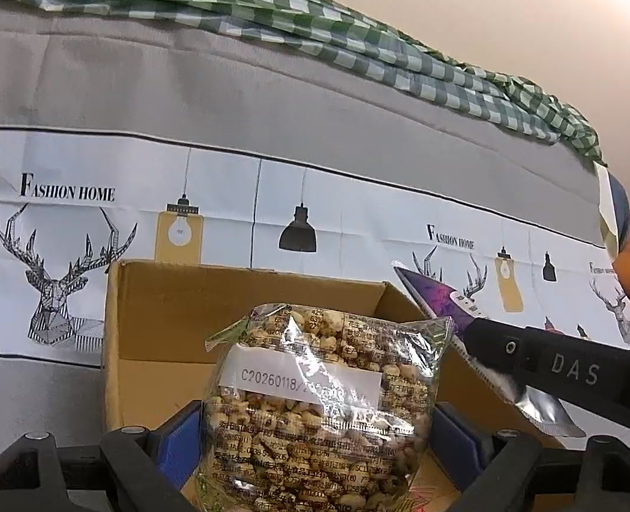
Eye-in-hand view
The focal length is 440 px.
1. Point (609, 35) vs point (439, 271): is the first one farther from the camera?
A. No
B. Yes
B
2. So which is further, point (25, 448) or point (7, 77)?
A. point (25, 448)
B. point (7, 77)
B
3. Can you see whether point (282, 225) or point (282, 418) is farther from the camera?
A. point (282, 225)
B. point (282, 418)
A
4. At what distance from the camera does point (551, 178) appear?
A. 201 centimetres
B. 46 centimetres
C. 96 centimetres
C
